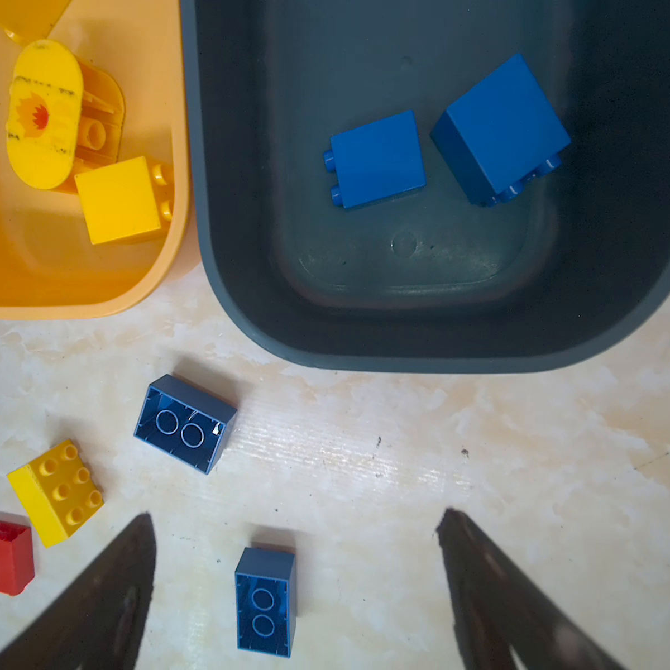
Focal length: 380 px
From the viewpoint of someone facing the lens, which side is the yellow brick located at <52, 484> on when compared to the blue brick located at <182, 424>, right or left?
Right.

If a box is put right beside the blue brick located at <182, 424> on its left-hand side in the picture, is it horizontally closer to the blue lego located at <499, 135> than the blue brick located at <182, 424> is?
No.

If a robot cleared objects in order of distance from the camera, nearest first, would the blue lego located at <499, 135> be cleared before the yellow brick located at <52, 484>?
Yes.

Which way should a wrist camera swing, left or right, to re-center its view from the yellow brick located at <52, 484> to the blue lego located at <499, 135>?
Right.

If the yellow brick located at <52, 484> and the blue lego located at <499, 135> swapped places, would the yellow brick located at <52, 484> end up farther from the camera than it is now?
No.

